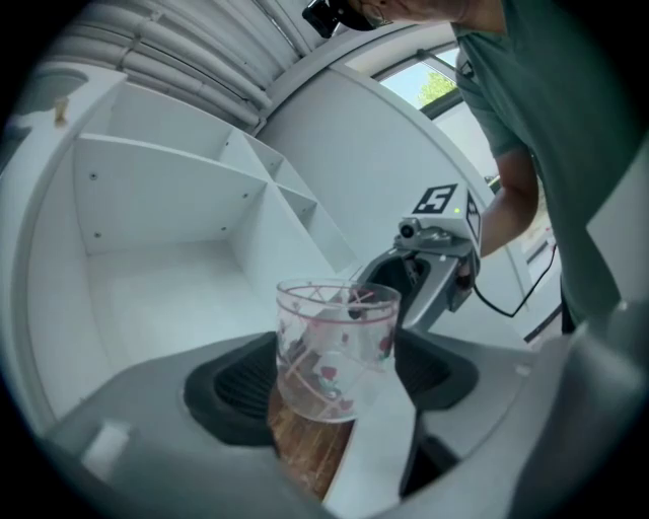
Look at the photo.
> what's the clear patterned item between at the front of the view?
the gripper's black-padded jaws
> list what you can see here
A clear patterned cup, gripper jaws, a second handheld gripper with a black-and-white marker, white shelving, a person in a green shirt, a window and pipes on the ceiling.
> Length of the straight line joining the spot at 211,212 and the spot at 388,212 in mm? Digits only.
891
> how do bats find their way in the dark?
Many bats use echolocation, making calls and listening for the echoes.
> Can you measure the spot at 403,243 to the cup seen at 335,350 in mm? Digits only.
171
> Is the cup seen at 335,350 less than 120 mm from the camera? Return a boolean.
true
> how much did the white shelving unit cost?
can't tell from a photo
